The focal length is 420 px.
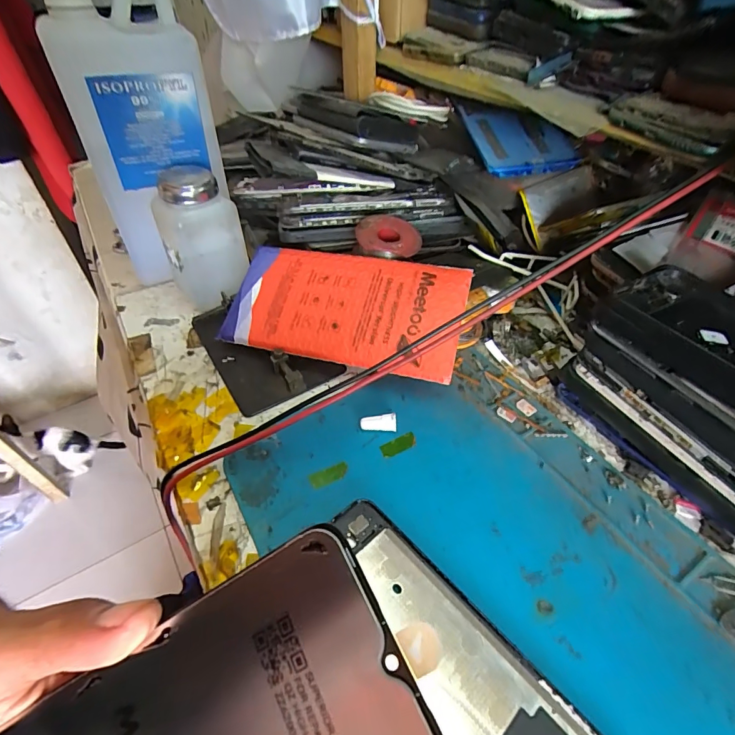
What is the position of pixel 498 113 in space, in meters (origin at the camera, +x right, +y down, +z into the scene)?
(0.117, -0.226, 0.375)

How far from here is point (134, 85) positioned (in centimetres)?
29.3

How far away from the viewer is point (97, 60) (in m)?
0.276

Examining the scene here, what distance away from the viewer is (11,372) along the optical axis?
1.309 meters

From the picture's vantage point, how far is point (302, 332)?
0.300 metres

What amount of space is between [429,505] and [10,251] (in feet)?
4.640

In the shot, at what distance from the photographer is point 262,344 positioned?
0.305 metres

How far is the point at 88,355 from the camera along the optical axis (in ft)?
4.581

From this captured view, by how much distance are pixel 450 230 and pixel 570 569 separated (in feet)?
0.890

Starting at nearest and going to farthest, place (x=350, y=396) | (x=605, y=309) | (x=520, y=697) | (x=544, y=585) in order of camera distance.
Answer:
(x=520, y=697)
(x=544, y=585)
(x=605, y=309)
(x=350, y=396)

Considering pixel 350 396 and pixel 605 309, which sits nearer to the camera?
pixel 605 309

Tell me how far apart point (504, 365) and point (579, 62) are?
22.2cm

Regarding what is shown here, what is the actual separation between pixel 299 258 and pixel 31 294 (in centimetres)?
130.6

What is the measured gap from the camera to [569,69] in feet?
0.994

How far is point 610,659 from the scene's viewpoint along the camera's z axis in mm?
187

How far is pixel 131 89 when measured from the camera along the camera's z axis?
11.58 inches

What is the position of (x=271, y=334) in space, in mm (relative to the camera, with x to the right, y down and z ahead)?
(-69, -24, 302)

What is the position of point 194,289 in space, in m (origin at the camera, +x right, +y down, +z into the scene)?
(-0.150, -0.067, 0.366)

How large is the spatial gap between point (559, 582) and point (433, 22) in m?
0.439

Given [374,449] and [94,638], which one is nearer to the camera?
[94,638]

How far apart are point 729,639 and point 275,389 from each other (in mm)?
272

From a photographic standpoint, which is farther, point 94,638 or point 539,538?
point 539,538

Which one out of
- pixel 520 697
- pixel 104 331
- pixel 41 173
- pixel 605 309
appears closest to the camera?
pixel 520 697
